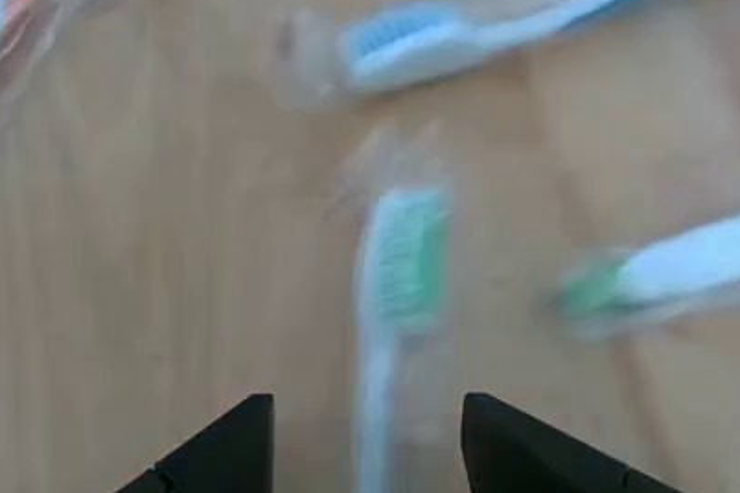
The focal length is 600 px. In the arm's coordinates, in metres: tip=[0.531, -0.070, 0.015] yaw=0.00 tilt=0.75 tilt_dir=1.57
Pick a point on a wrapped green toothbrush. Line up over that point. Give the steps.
Wrapped green toothbrush: pixel (393, 322)
Where the gripper would land: (362, 422)
Error right in the image ≈ 0.007 m
Error up in the image ≈ 0.020 m
Image right, in the arm's axes = (cos(yaw), sin(yaw)) = (cos(0.00), sin(0.00)) = (1.000, 0.000)
Image up, in the arm's axes = (-sin(yaw), cos(yaw)) = (0.000, 1.000)
Move = error right × image right + error up × image up = 0.007 × (1.000, 0.000) + 0.020 × (0.000, 1.000) = (0.007, 0.020) m
Goal = tip + move = (0.531, -0.070) + (0.007, 0.020) = (0.538, -0.050) m
Length of the move = √(0.007² + 0.020²) = 0.021 m
Lined up before moving (within 0.02 m)? 0.021 ≥ 0.02, so no
